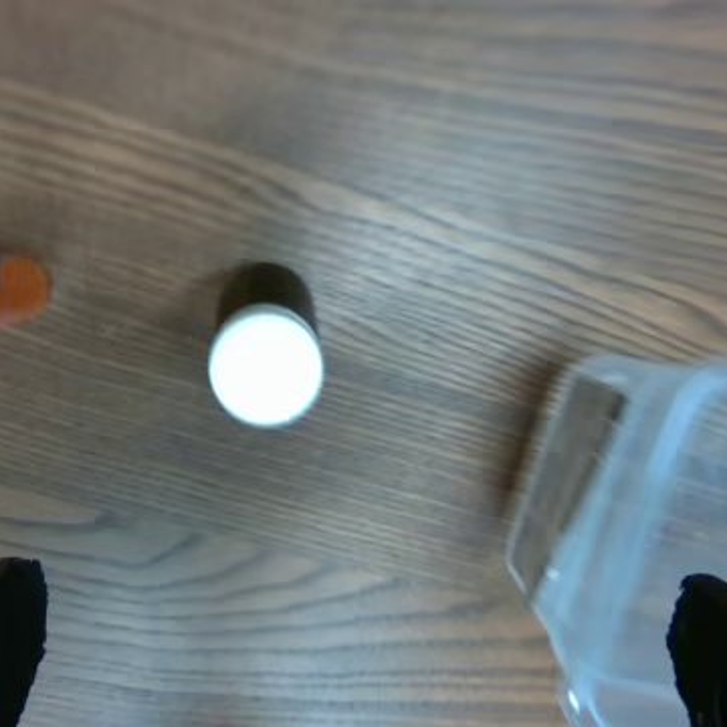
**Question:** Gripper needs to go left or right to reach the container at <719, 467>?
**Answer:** Right.

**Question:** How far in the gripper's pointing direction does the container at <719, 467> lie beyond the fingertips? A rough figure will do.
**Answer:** Around 19 centimeters.

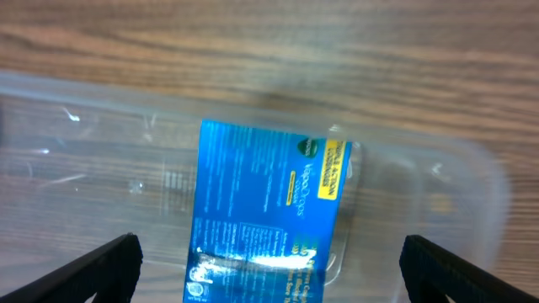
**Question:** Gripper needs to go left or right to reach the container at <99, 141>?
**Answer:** Left.

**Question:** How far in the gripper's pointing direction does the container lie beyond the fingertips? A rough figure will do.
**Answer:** Around 10 centimeters.

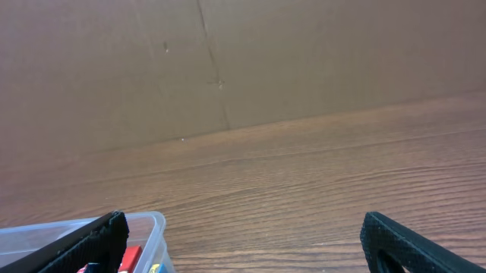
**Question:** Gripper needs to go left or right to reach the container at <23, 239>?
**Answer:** Left.

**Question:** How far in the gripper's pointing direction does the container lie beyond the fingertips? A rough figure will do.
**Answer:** Around 13 centimeters.

